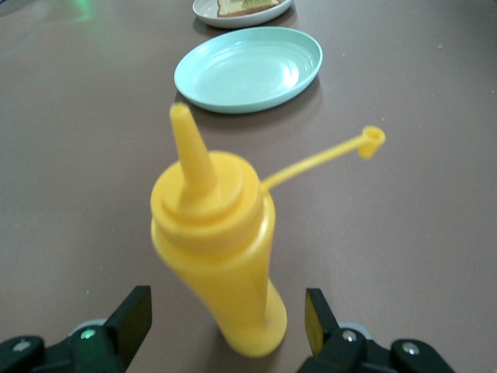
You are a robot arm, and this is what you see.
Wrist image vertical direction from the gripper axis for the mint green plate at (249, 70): Up.
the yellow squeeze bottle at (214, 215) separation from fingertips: 90 mm.
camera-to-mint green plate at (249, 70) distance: 423 mm.
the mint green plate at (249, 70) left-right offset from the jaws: Right: 12 mm.
